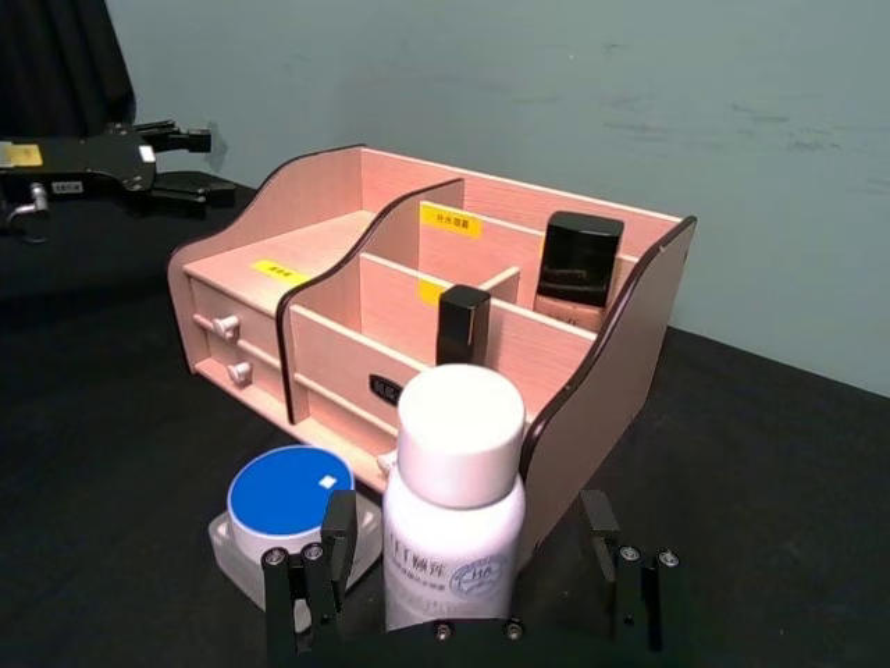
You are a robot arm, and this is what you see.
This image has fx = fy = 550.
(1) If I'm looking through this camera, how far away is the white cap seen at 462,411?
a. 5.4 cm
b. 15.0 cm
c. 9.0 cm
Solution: b. 15.0 cm
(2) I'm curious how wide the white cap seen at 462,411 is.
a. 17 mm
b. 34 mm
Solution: b. 34 mm
